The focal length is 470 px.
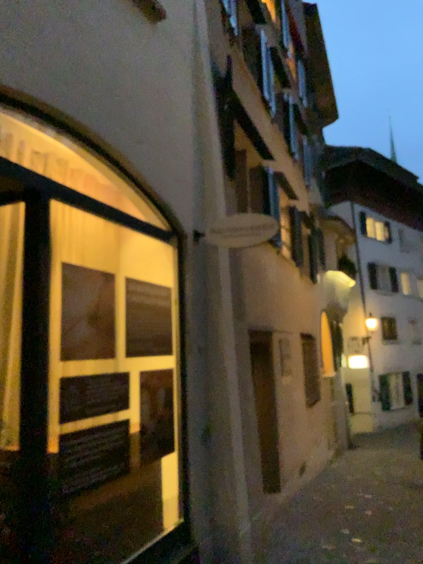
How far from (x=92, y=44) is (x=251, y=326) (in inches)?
110

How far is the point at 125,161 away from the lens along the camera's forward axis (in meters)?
3.12

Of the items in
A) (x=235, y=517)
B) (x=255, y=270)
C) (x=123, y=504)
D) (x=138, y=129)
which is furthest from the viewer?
(x=255, y=270)

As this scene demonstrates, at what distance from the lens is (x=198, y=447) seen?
375 cm

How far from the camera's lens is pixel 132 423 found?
2.91 meters

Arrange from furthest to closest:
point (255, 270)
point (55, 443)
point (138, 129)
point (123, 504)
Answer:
point (255, 270), point (138, 129), point (123, 504), point (55, 443)

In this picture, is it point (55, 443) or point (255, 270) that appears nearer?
point (55, 443)

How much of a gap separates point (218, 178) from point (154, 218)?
112cm

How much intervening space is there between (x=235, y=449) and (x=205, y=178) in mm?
2349

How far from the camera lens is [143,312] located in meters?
3.26

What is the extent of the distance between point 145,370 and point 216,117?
266 centimetres

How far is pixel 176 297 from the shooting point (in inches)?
146

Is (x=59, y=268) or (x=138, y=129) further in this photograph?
(x=138, y=129)

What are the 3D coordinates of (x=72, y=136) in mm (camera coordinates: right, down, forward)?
(-775, -783, 2668)

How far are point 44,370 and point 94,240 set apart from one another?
66.3 inches

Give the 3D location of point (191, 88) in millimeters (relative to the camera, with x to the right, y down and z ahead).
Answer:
(-170, -1693, 4277)

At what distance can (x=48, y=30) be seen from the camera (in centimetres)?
248

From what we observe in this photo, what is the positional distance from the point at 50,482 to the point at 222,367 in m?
1.98

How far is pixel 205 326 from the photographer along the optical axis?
3.94 meters

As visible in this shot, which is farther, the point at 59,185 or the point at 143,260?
the point at 143,260

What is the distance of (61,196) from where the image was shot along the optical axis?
254cm

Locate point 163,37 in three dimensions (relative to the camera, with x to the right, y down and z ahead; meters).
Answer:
(-0.38, -1.91, 3.80)

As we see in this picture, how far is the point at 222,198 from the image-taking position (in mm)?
4344
